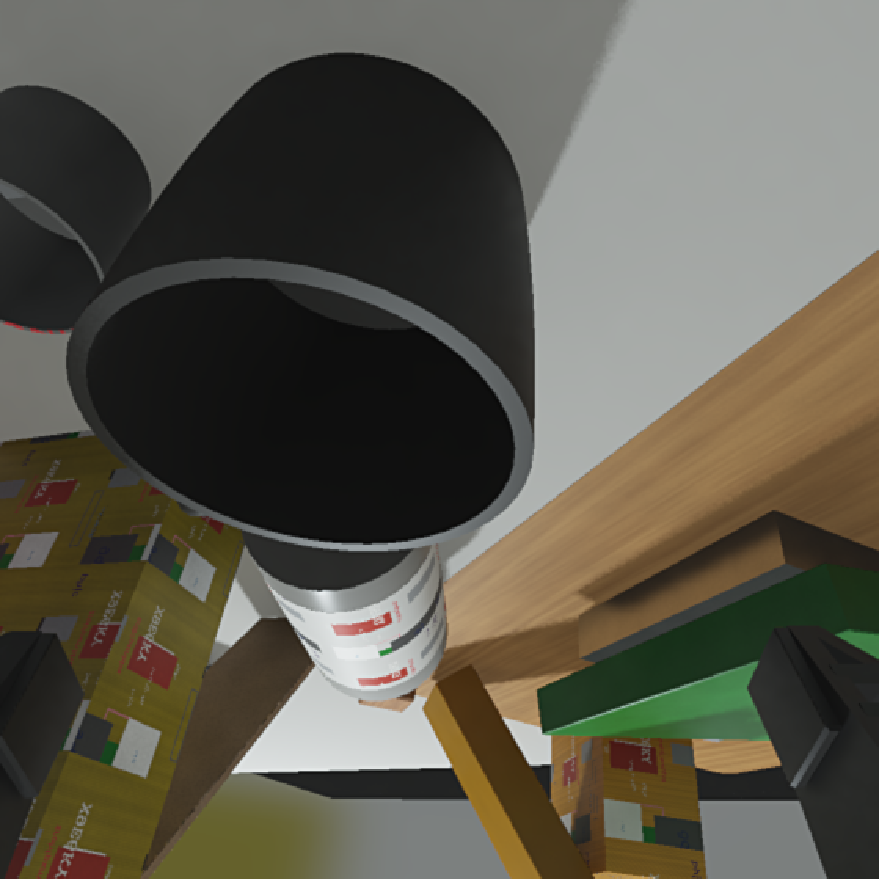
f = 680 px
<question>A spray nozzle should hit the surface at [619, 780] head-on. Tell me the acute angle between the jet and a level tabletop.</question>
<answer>0 degrees.</answer>
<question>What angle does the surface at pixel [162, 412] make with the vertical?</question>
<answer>1 degree.</answer>
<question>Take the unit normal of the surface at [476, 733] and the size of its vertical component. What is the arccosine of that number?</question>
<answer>90 degrees.</answer>
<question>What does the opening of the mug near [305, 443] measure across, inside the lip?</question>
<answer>7 centimetres.</answer>
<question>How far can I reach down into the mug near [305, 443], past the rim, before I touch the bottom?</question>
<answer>6 centimetres.</answer>
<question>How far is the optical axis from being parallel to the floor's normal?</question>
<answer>54 degrees.</answer>
